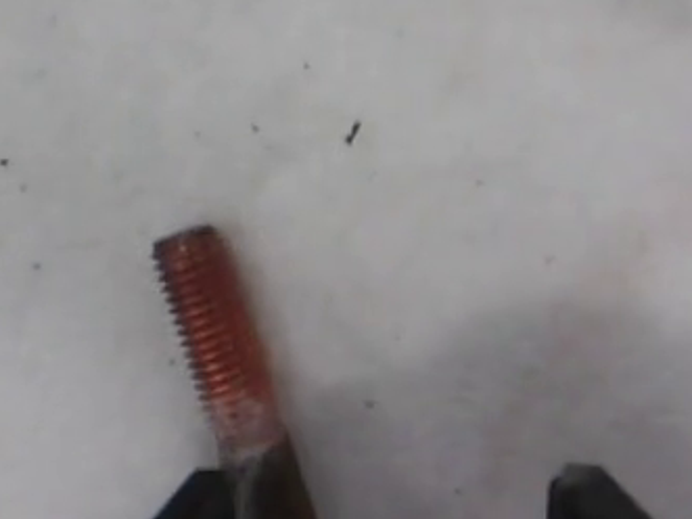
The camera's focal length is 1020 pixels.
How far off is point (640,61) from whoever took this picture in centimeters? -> Roughly 12.9 cm.
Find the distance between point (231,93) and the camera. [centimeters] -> Roughly 13.5 cm.
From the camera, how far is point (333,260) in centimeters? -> Roughly 14.1 cm.
